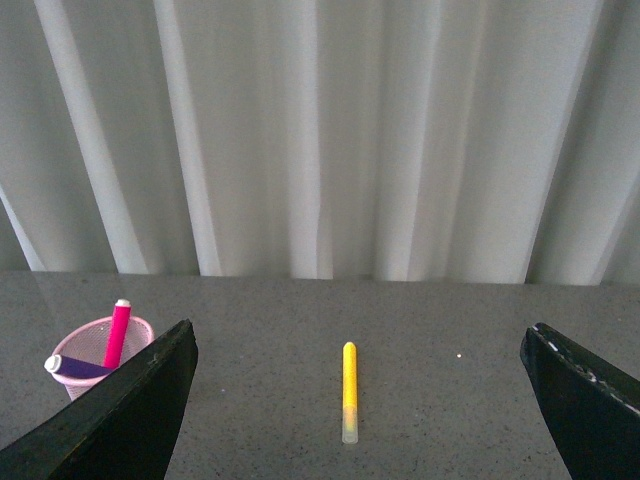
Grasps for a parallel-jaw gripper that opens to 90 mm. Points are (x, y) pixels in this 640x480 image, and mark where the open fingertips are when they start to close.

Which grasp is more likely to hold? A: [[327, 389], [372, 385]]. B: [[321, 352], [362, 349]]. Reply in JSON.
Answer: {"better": "A", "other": "off_balance"}

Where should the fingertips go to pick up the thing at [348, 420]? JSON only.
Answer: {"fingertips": [[334, 383], [364, 384]]}

